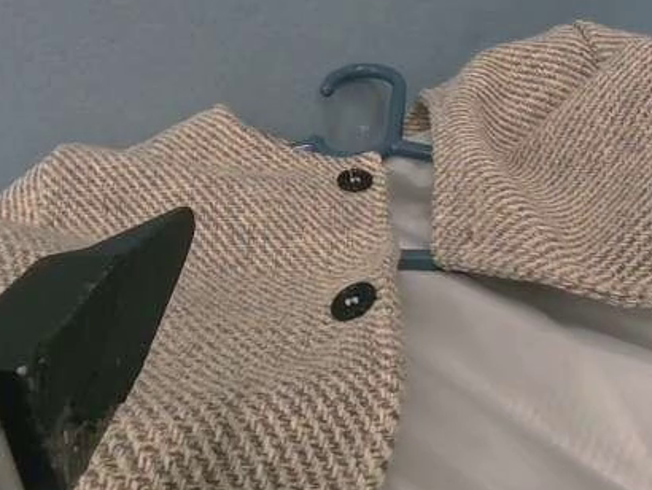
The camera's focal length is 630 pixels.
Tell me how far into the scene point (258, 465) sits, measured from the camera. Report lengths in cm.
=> 16.2 cm
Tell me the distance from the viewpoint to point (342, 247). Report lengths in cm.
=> 27.2 cm
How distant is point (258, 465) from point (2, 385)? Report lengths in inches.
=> 3.7 in
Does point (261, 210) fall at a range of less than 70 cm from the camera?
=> yes
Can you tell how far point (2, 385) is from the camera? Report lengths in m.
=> 0.079 m
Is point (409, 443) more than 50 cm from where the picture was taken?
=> no
